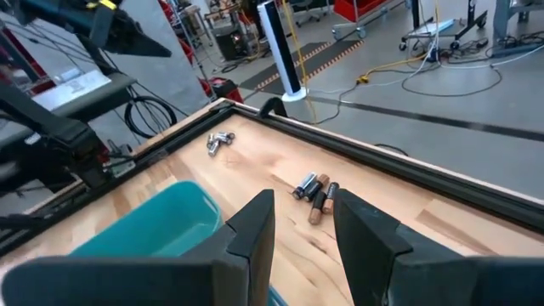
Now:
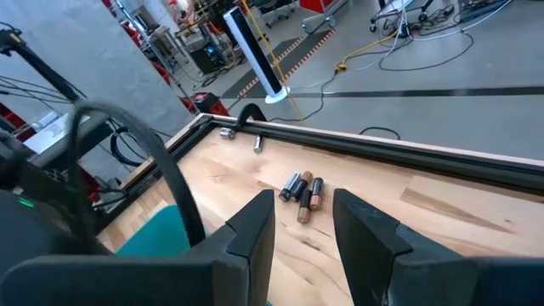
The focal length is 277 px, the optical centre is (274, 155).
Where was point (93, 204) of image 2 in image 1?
[103, 164]
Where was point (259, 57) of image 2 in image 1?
[284, 54]
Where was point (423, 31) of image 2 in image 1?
[452, 59]
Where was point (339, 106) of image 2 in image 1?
[355, 117]
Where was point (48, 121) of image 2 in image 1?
[70, 76]
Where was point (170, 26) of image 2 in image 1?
[201, 7]
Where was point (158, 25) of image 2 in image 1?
[190, 3]
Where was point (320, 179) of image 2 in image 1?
[337, 184]
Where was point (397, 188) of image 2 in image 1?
[414, 208]
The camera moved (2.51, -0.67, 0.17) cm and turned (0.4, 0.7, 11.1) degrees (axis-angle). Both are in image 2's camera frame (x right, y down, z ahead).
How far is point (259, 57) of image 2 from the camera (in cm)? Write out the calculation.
In image 1: (284, 54)
Lens distortion: small
With the camera's turn undone = (284, 54) rotated by (-0.4, -0.7, -11.1) degrees = (261, 56)
Parallax in x = 261 - 259 = 2 px, too small to triangulate
Depth by eye ≈ 253.9 cm
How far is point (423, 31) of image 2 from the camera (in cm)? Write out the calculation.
In image 1: (452, 59)
Lens distortion: small
With the camera's turn undone = (452, 59) rotated by (-0.4, -0.7, -11.1) degrees = (425, 30)
Parallax in x = 425 - 423 = 2 px, too small to triangulate
Depth by eye ≈ 236.9 cm
